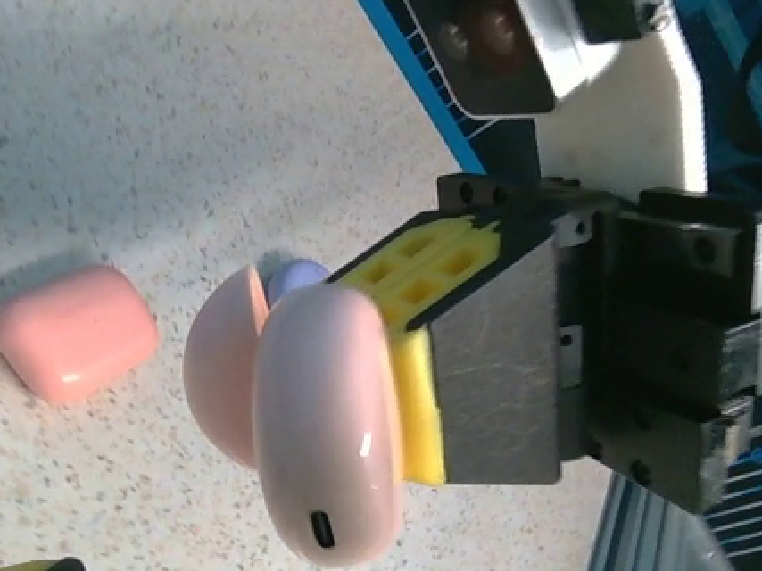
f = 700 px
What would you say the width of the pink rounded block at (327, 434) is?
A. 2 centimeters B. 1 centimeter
A
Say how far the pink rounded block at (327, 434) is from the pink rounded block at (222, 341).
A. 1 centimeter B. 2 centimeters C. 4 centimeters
C
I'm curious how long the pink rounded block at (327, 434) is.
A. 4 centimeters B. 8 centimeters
A
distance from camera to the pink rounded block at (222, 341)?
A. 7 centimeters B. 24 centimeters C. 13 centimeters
C
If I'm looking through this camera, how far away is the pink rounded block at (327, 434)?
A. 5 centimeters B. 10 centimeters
B
